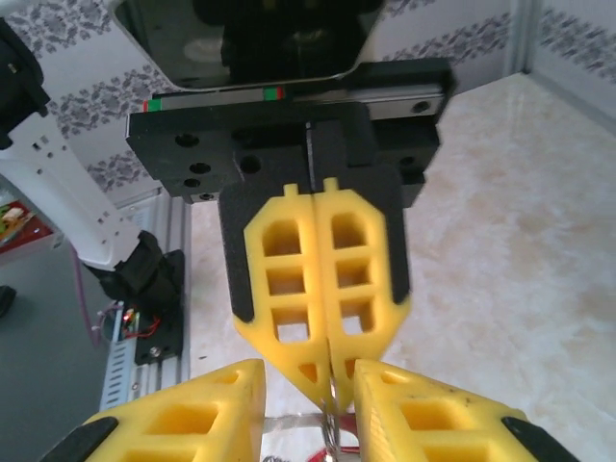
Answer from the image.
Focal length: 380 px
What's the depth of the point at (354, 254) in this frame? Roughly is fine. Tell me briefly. 104 mm or so.
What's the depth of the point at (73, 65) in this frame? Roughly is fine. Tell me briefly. 621 mm or so.
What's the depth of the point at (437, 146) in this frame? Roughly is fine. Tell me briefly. 135 mm or so.
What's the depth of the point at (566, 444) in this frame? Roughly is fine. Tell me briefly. 346 mm or so.
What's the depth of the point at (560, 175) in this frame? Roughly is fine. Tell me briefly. 556 mm or so.
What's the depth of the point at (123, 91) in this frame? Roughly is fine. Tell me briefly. 666 mm or so.
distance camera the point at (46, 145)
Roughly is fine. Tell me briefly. 370 mm, roughly.
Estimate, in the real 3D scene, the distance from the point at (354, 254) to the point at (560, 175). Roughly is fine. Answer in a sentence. I'd say 586 mm.
